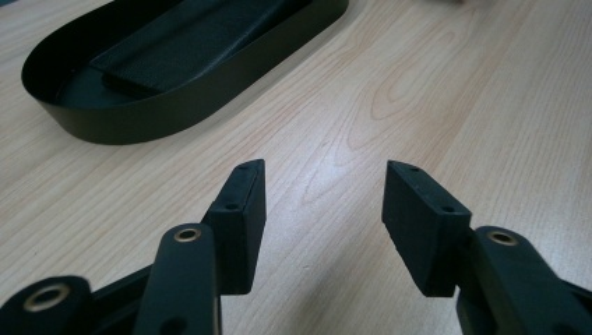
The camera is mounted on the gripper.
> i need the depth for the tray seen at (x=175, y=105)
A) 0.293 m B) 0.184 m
B
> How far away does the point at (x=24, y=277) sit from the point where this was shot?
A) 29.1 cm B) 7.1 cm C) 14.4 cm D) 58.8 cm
C
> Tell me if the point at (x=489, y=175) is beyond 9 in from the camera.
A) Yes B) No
B
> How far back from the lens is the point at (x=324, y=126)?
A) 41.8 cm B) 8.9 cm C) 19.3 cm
C
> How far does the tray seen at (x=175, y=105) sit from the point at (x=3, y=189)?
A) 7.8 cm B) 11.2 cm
B
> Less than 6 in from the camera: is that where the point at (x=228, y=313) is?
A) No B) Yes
B
